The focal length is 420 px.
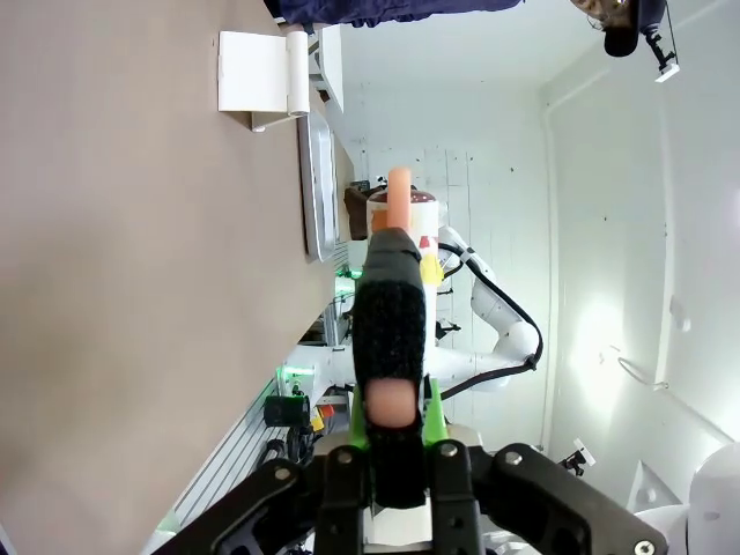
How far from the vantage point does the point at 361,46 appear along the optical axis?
2.85 metres

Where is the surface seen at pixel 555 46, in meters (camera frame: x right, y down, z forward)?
(1.364, -1.941, 2.593)

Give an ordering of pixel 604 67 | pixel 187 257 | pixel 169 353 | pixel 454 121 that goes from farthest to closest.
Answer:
pixel 454 121 → pixel 604 67 → pixel 187 257 → pixel 169 353

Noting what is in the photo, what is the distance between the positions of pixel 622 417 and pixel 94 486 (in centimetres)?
315.4

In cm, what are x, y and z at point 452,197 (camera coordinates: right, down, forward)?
(68.4, -93.7, 369.4)

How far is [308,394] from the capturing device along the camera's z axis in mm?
1114

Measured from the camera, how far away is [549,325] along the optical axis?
3.82 m

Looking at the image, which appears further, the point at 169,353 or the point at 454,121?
the point at 454,121

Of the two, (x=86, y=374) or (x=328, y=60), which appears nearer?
(x=86, y=374)

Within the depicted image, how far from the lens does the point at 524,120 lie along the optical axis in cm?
352.7

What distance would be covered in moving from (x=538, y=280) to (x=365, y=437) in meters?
3.96

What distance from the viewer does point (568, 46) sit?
254.2 centimetres

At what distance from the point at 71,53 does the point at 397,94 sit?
12.514ft

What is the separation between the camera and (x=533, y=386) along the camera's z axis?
3922mm

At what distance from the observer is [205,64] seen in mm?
365

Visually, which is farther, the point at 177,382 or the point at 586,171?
the point at 586,171

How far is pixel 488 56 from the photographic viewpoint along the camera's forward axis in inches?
113.93

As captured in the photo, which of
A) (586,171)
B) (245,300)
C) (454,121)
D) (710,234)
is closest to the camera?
(245,300)

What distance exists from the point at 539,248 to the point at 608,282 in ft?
3.30

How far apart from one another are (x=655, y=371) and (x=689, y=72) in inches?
72.19

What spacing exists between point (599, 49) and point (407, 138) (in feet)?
6.17

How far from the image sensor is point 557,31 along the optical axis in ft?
7.74

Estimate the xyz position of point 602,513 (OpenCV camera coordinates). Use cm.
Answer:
(5.0, 4.8, 7.6)
